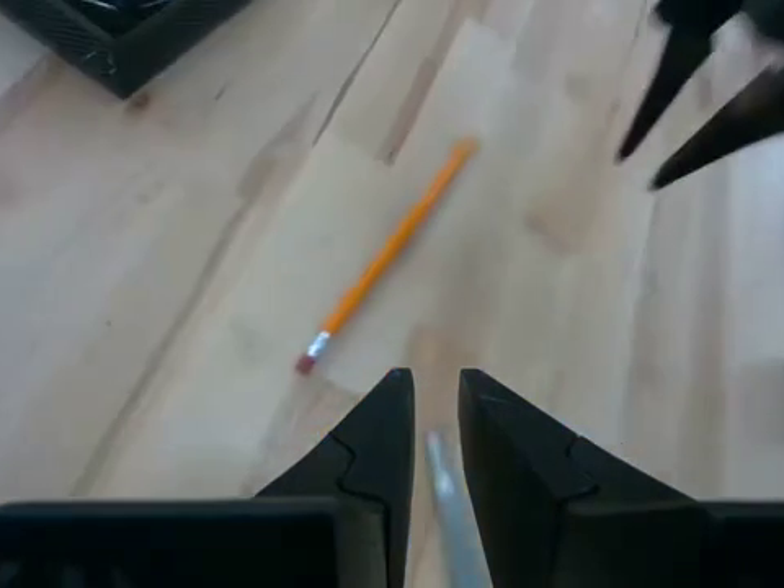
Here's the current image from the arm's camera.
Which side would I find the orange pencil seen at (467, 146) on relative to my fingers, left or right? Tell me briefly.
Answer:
That's right.
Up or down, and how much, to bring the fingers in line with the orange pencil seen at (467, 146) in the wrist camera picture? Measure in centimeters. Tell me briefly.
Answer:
Offset is 2.9 centimetres up.
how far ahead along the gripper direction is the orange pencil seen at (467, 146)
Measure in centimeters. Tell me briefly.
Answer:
29.1 centimetres ahead.
